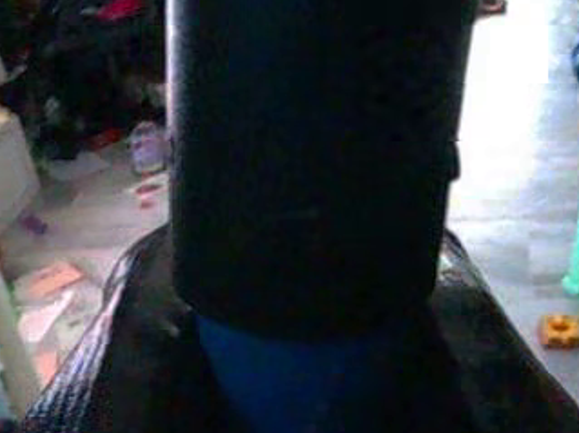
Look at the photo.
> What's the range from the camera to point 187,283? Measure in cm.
6.5
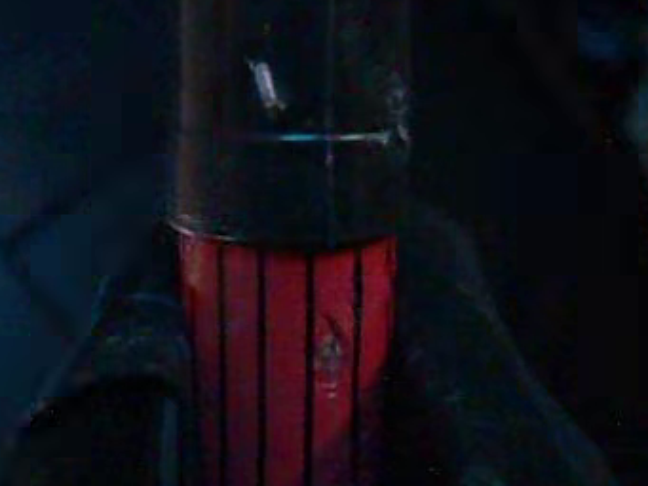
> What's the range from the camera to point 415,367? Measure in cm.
6.8
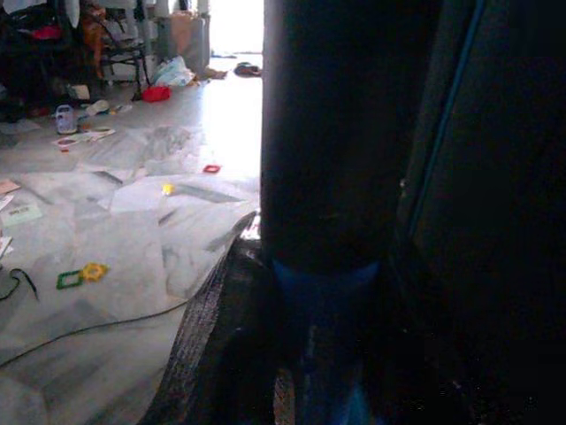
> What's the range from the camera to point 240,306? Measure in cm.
6.0
